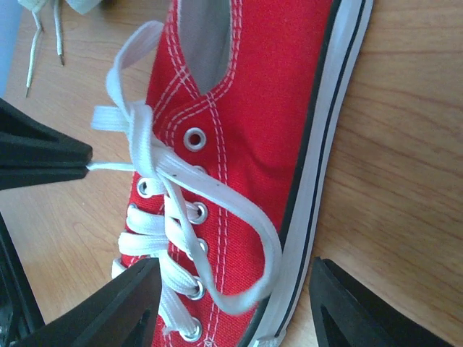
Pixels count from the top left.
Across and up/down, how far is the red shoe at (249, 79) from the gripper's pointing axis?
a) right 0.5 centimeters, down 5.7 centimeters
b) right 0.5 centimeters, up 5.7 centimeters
b) right 0.5 centimeters, up 5.7 centimeters

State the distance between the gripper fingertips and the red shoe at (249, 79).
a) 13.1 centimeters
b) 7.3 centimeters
b) 7.3 centimeters

